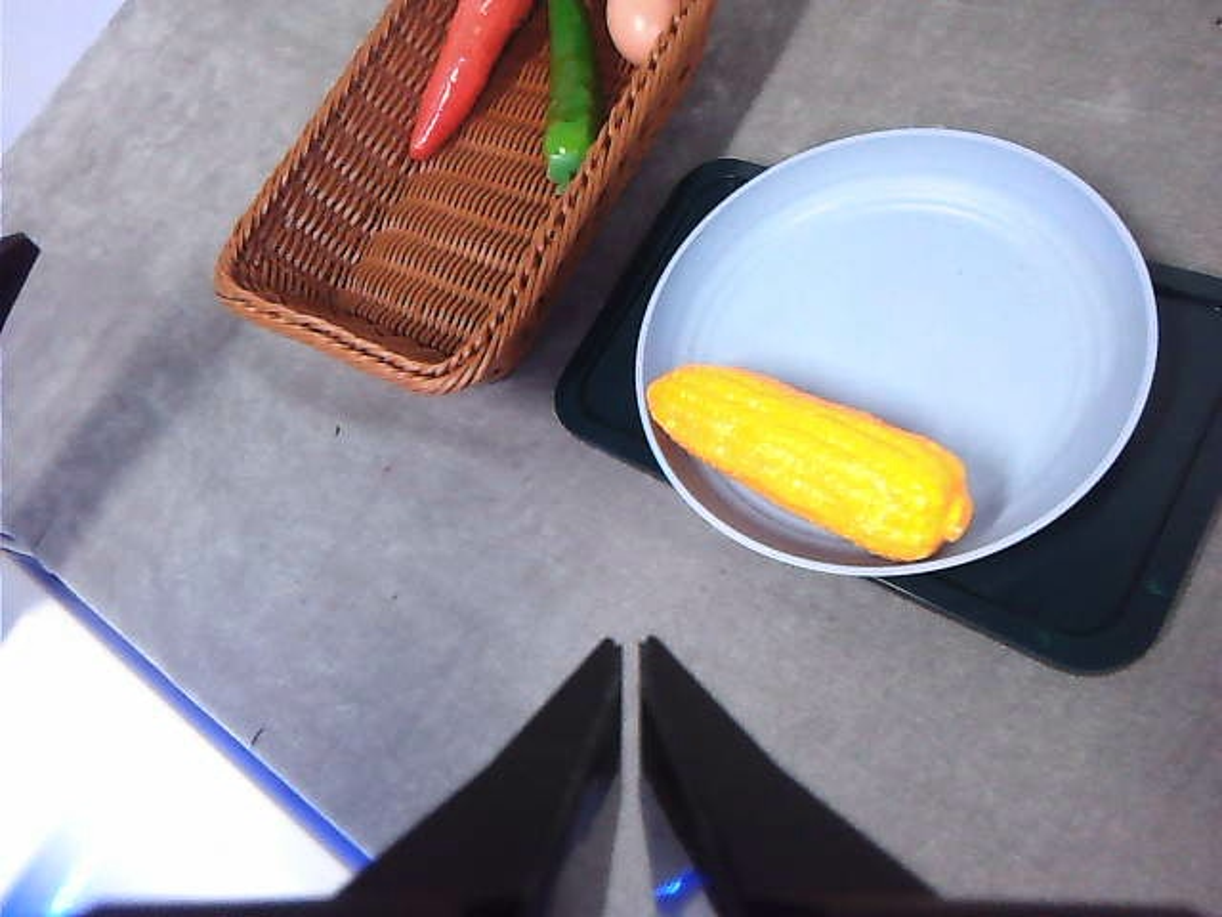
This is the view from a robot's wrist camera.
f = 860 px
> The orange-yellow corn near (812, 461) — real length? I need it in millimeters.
133
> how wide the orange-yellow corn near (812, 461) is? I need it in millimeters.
43
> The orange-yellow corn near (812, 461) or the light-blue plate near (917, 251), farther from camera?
light-blue plate
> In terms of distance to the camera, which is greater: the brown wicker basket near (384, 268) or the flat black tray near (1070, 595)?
brown wicker basket
